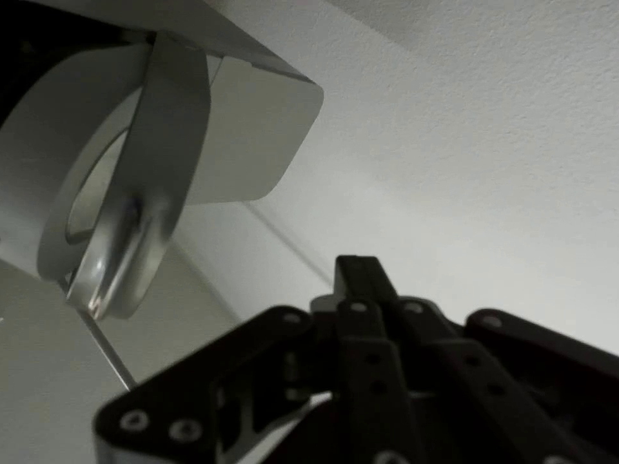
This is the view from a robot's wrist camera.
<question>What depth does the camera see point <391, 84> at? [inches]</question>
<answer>21.7 in</answer>
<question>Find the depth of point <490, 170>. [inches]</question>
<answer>20.2 in</answer>
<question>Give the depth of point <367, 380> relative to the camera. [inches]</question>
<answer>3.6 in</answer>
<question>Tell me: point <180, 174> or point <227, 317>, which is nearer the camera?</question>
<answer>Point <180, 174></answer>
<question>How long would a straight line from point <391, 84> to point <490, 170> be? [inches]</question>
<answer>5.8 in</answer>
